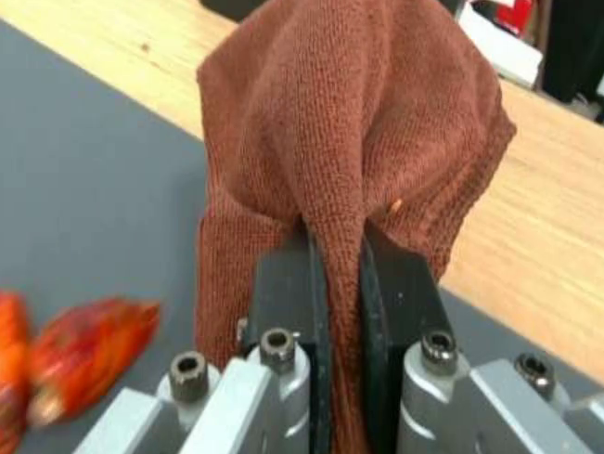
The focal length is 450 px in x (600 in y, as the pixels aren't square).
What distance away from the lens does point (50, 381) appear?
164 millimetres

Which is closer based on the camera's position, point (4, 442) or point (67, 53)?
point (4, 442)

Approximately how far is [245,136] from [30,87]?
23.8cm

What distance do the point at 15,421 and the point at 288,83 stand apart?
13.5cm

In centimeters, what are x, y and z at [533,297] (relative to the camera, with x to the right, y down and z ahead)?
(13.2, 3.0, 25.9)

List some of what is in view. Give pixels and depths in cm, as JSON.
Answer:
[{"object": "rust-brown towel", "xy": [349, 114], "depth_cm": 12.3}]

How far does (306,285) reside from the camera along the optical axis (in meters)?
0.103

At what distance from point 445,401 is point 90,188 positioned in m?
0.232

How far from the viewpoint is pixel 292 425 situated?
84mm

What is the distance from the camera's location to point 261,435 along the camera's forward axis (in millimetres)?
74

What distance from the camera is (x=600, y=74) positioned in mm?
2032

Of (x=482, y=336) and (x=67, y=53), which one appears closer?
(x=482, y=336)

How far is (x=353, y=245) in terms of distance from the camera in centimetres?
11.4

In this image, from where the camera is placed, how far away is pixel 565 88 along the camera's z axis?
83.76 inches

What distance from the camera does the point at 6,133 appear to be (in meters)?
0.272

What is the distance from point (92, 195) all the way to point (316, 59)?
176 millimetres

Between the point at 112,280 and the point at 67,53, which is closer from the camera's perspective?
the point at 112,280

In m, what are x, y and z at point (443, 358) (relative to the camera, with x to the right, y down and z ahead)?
(0.026, 0.018, 0.085)
